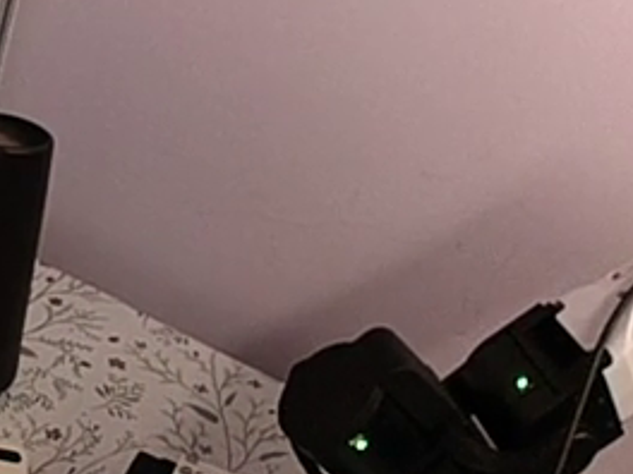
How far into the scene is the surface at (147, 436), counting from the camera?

That's 63.3 centimeters.

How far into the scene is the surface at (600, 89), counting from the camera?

That's 68.9 centimeters.

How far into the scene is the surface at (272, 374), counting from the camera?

That's 84.9 centimeters.

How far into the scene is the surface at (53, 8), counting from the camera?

That's 80.3 centimeters.

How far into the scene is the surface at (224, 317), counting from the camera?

That's 84.5 centimeters.

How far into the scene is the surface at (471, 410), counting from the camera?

That's 42.5 centimeters.

